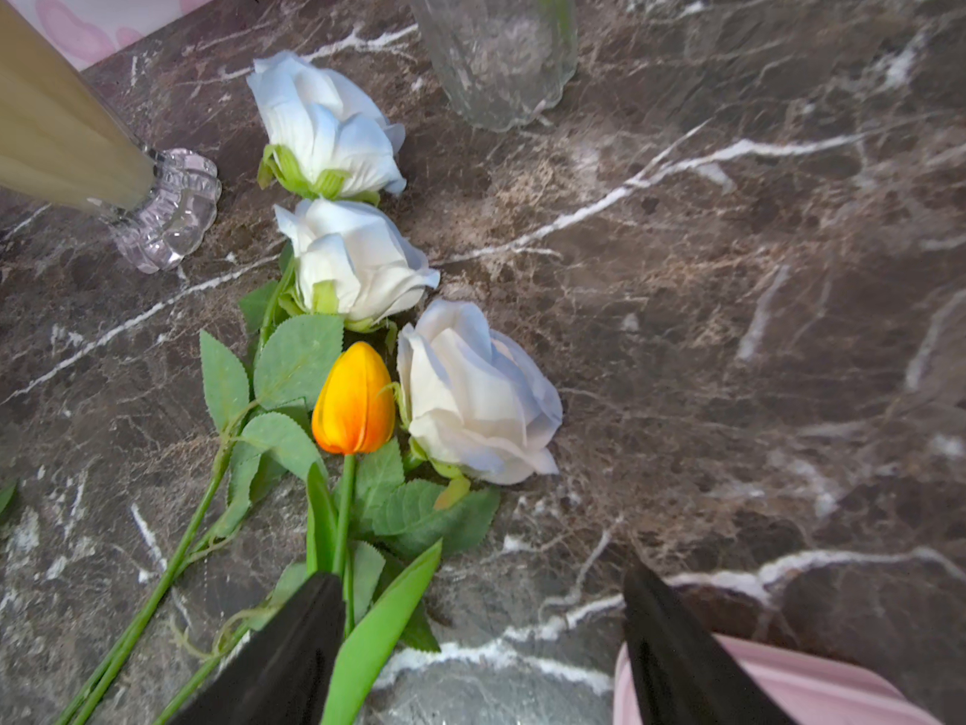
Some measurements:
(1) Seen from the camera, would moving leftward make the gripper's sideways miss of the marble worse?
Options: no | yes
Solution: yes
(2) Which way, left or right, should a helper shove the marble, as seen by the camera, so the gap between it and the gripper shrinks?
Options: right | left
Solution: left
